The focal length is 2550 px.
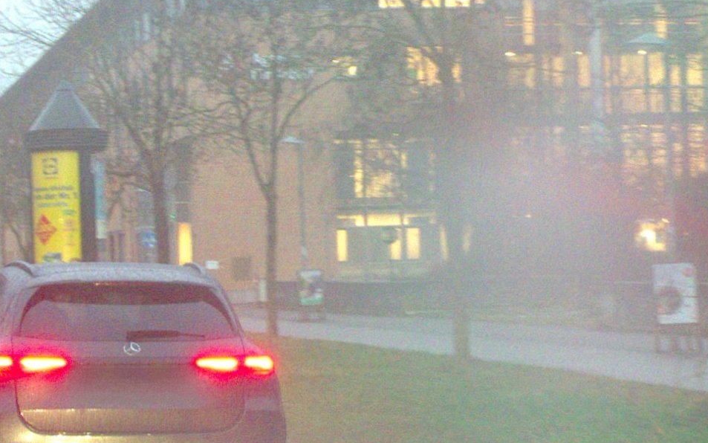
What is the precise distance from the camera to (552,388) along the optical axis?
28.5 metres

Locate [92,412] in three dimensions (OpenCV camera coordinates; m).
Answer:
(-1.38, 1.00, 13.43)

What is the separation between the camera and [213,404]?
1352 cm

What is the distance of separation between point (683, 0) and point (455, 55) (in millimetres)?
10664

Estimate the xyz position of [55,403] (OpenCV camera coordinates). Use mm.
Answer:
(-1569, 953, 13366)

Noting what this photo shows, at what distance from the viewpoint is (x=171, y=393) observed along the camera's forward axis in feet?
44.2

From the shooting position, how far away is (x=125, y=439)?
44.0 feet

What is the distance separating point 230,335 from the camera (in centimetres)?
1359

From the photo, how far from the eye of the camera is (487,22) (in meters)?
32.2

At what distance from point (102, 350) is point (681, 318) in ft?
76.8

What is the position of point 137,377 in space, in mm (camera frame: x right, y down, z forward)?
(-1140, 817, 13420)

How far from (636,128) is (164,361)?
50890 mm

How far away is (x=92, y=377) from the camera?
1344 cm

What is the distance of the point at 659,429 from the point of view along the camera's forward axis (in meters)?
21.6

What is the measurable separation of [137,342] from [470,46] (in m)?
18.9

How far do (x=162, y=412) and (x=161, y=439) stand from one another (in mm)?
143

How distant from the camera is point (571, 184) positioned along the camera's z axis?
63720 mm

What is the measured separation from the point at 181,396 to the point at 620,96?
5019 cm
